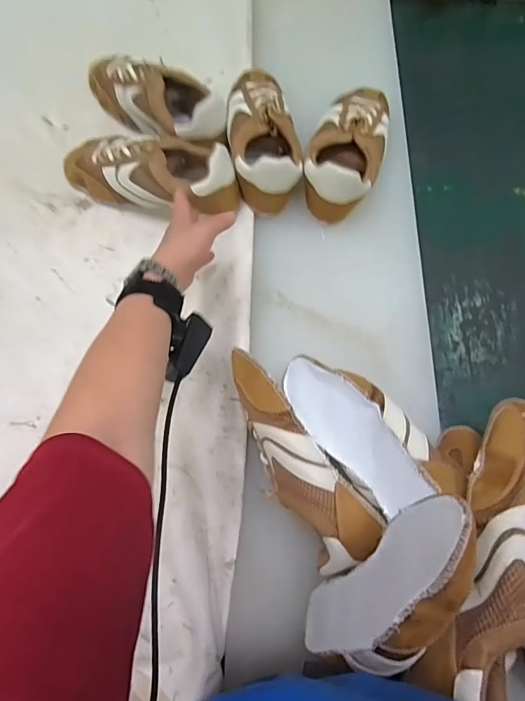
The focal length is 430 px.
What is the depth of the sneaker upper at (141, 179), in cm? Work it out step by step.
Opposite edges: (64, 169), (236, 179)
Real size parallel to the image plane ≈ 22.6 cm
Apparent size = √((236 - 64)² + (179 - 169)²) = 172 px
Depth = focal length × real size / apparent size = 430 × 22.6 / 172 = 56.5 cm
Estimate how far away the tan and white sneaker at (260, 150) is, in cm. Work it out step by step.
Opposite edges: (245, 71), (281, 210)
Real size parallel to the image plane ≈ 19.9 cm
Apparent size = √((281 - 245)² + (210 - 71)²) = 144 px
Depth = focal length × real size / apparent size = 430 × 19.9 / 144 = 59.4 cm
